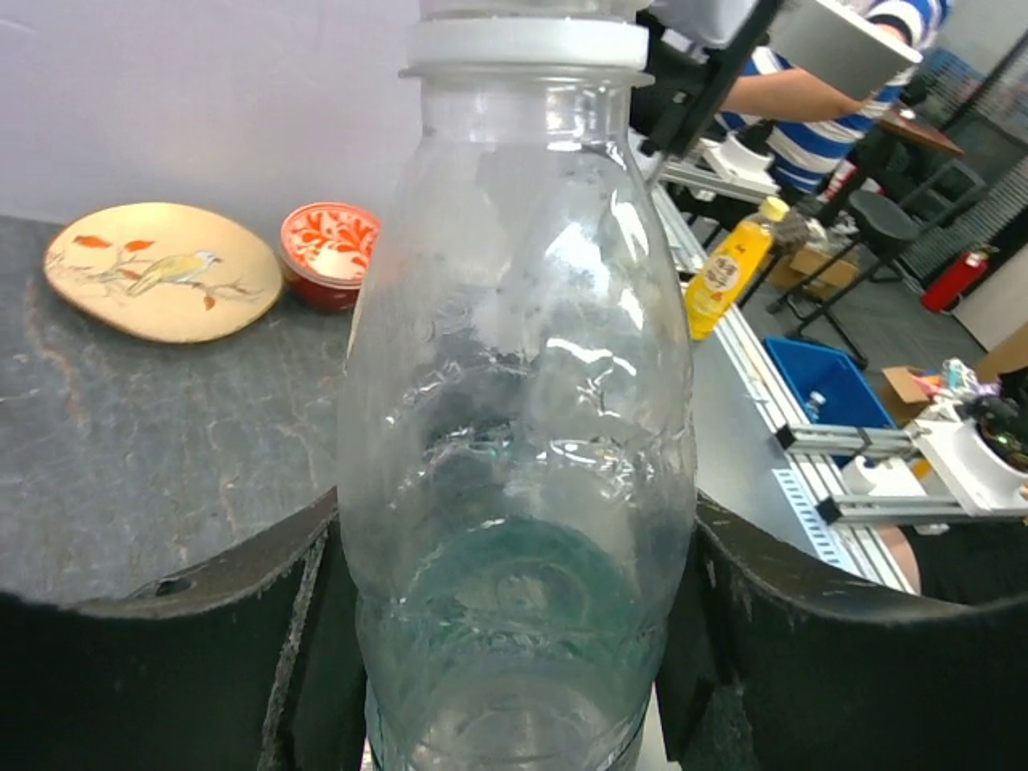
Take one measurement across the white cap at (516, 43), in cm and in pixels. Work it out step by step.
Real size ≈ 2.9 cm
Endpoints: (410, 42), (646, 45)
Size in the image = √((646 − 410)² + (45 − 42)²) = 236 px
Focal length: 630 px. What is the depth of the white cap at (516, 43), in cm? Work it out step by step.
Depth = focal length × real size ÷ size in the image = 630 × 2.9 ÷ 236 = 7.7 cm
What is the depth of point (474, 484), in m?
0.077
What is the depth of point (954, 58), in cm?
313.7
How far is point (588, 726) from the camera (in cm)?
8.8
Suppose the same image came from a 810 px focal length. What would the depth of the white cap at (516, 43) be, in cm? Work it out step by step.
Depth = focal length × real size ÷ size in the image = 810 × 2.9 ÷ 236 = 10.0 cm
